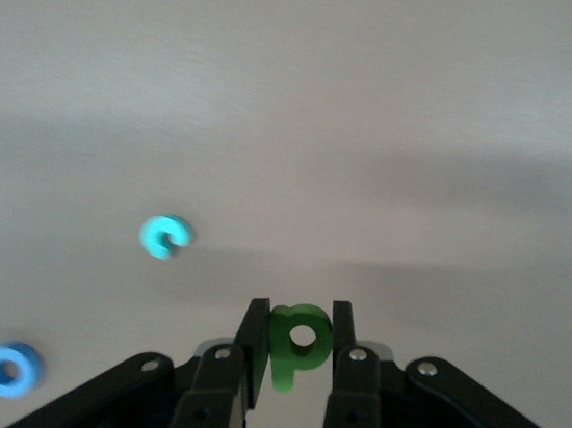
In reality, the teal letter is 28 mm wide.
